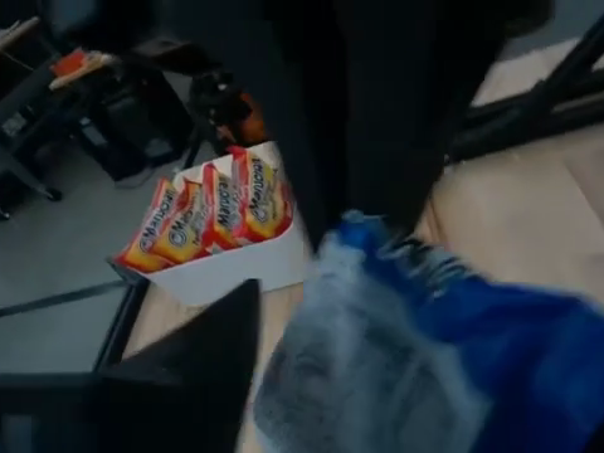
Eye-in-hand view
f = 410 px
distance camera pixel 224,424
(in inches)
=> 3.1 in
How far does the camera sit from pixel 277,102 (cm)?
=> 9.6 cm
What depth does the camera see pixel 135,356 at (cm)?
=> 6.6 cm
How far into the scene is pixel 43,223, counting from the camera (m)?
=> 2.947 m
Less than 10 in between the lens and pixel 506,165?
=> no
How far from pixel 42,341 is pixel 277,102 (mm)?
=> 2376 mm
